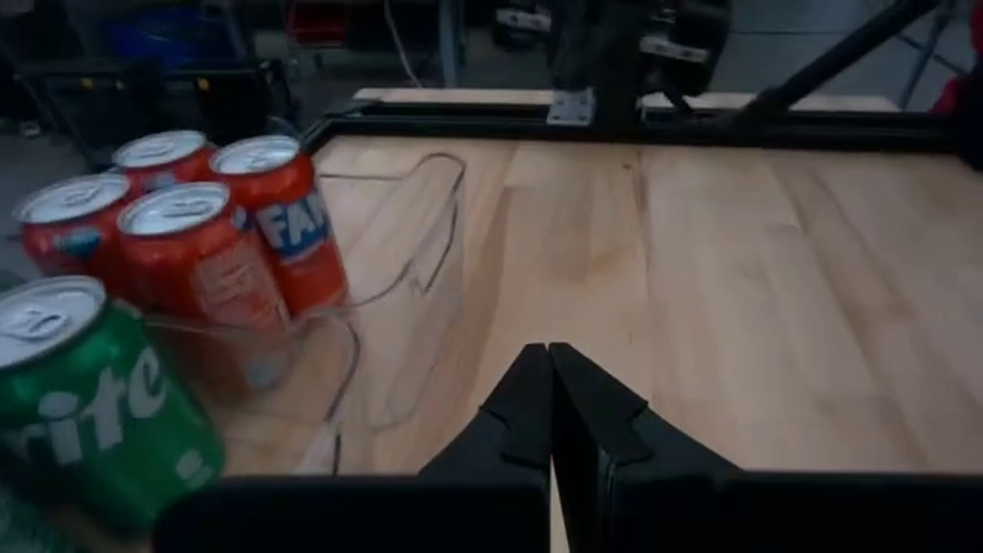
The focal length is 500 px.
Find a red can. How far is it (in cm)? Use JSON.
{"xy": [195, 261], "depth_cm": 25.4}
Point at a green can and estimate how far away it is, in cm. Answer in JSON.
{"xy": [108, 427], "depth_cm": 20.4}
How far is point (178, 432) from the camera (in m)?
0.239
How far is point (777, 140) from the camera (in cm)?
57.2
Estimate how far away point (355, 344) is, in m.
0.356
